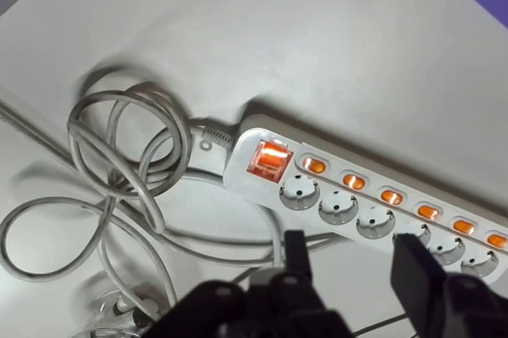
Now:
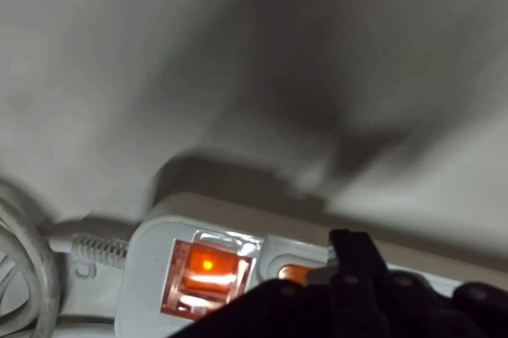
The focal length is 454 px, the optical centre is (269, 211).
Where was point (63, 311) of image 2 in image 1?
[189, 165]
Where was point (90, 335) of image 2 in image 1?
[201, 178]
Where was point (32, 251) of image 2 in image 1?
[183, 132]
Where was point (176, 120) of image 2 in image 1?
[263, 76]
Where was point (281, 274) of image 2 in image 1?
[305, 162]
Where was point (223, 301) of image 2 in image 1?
[275, 170]
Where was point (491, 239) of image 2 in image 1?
[406, 158]
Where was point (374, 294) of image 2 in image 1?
on the gripper
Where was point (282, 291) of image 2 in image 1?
on the gripper
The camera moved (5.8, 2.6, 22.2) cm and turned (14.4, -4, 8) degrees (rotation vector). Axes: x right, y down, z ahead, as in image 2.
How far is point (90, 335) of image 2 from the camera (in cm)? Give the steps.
Same point in image 1: (201, 178)
Lens distortion: small
Corrected for the turn = (201, 178) rotated by (-14.4, 4, -8) degrees = (236, 300)
Disparity in x = 236 - 90 = 146 px
Pixels from centre = 236 - 269 = -33 px
Depth = (focal length · move right - pixels from centre · move ahead) / disparity = (454 · 5.8 - (-33) · 22.2) / 146 = (2633.2 - (-732.6)) / 146 = 3365.8 / 146 = 23.1 cm
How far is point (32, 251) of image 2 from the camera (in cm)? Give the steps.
Same point in image 1: (183, 132)
Lens distortion: small
Corrected for the turn = (183, 132) rotated by (-14.4, 4, -8) degrees = (214, 257)
Disparity in x = 214 - 32 = 182 px
Pixels from centre = 214 - 269 = -55 px
Depth = (focal length · move right - pixels from centre · move ahead) / disparity = (454 · 5.8 - (-55) · 22.2) / 182 = (2633.2 - (-1221)) / 182 = 3854.2 / 182 = 21.2 cm
